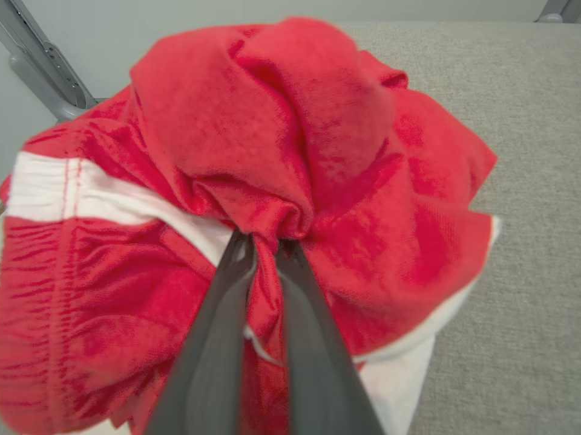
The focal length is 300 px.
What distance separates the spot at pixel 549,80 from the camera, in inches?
8.0

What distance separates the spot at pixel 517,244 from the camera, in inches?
5.9

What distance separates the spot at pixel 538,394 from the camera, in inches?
4.8

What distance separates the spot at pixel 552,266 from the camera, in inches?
5.7

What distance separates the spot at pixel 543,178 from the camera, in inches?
6.5

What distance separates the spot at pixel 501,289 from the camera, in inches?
5.5

